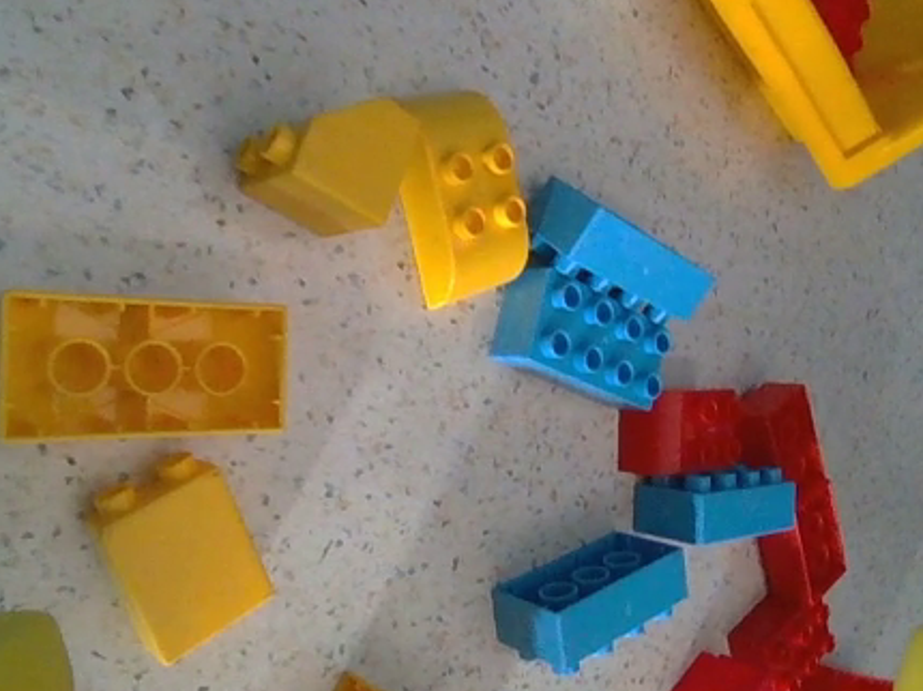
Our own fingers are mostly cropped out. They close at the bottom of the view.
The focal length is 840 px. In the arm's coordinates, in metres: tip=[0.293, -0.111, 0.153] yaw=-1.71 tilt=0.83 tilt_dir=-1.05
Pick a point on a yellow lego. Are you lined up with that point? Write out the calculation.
Yellow lego: at (93, 368)
Spot straight below the gripper: (115, 502)
Offset right in the image ≈ -0.007 m
Offset up in the image ≈ 0.031 m
Image right, in the arm's axes = (cos(yaw), sin(yaw)) = (cos(-1.71), sin(-1.71)) = (-0.139, -0.990)
Image up, in the arm's axes = (-sin(yaw), cos(yaw)) = (0.990, -0.139)
Move = offset right · image right + offset up · image up = -0.007 · (-0.139, -0.990) + 0.031 · (0.990, -0.139) = (0.032, 0.003) m
New position = tip + move = (0.293, -0.111) + (0.032, 0.003) = (0.325, -0.108) m
Distance to move = √(0.032² + 0.003²) = 0.032 m
Lined up (within 0.02 m)? 0.032 ≥ 0.02, so no
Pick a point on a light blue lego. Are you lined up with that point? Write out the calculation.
Light blue lego: at (561, 614)
Spot straight below the gripper: (115, 502)
Offset right in the image ≈ 0.126 m
Offset up in the image ≈ -0.046 m
Image right, in the arm's axes = (cos(yaw), sin(yaw)) = (cos(-1.71), sin(-1.71)) = (-0.139, -0.990)
Image up, in the arm's axes = (-sin(yaw), cos(yaw)) = (0.990, -0.139)
Move = offset right · image right + offset up · image up = 0.126 · (-0.139, -0.990) + (-0.046) · (0.990, -0.139) = (-0.063, -0.118) m
New position = tip + move = (0.293, -0.111) + (-0.063, -0.118) = (0.230, -0.229) m
Distance to move = √((-0.063)² + (-0.118)²) = 0.134 m
Lined up (within 0.02 m)? 0.134 ≥ 0.02, so no
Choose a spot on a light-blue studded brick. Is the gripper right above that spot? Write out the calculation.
Light-blue studded brick: at (741, 503)
Spot straight below the gripper: (115, 502)
Offset right in the image ≈ 0.220 m
Offset up in the image ≈ -0.023 m
Image right, in the arm's axes = (cos(yaw), sin(yaw)) = (cos(-1.71), sin(-1.71)) = (-0.139, -0.990)
Image up, in the arm's axes = (-sin(yaw), cos(yaw)) = (0.990, -0.139)
Move = offset right · image right + offset up · image up = 0.220 · (-0.139, -0.990) + (-0.023) · (0.990, -0.139) = (-0.053, -0.215) m
New position = tip + move = (0.293, -0.111) + (-0.053, -0.215) = (0.240, -0.326) m
Distance to move = √((-0.053)² + (-0.215)²) = 0.221 m
Lined up (within 0.02 m)? 0.221 ≥ 0.02, so no
